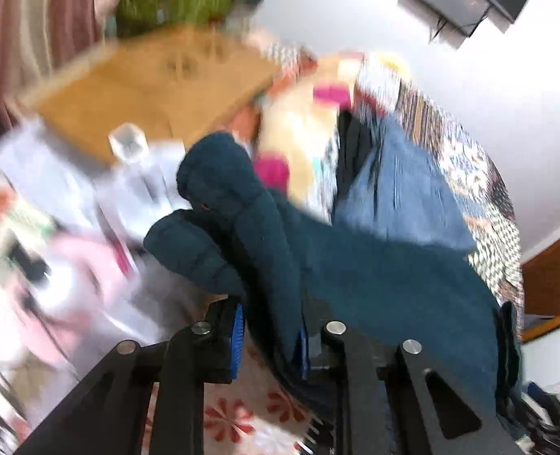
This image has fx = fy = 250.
depth reading for point (56, 198) - 278 mm
point (357, 178) camera depth - 364 mm
point (323, 344) depth (from camera) - 74 mm
point (153, 286) camera depth - 205 mm
range to point (357, 186) - 353 mm
depth to point (416, 171) - 423 mm
point (417, 117) depth estimate - 569 mm
